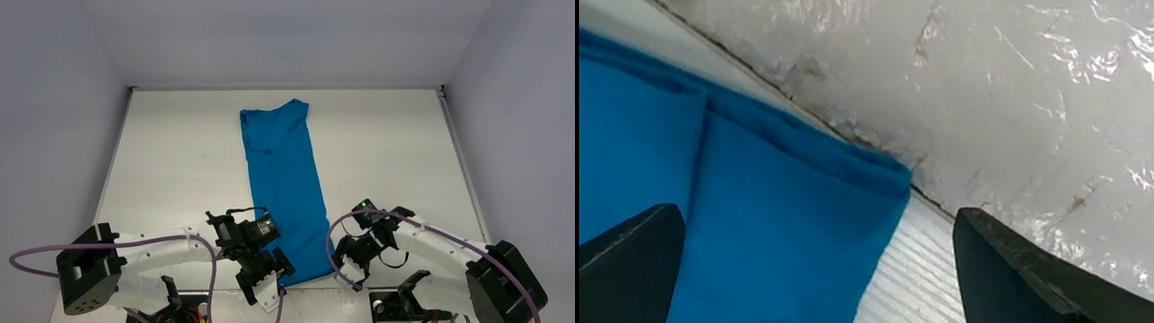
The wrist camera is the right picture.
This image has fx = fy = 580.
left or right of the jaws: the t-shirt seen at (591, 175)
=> Left
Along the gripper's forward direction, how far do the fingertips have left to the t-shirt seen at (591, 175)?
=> 3.7 cm
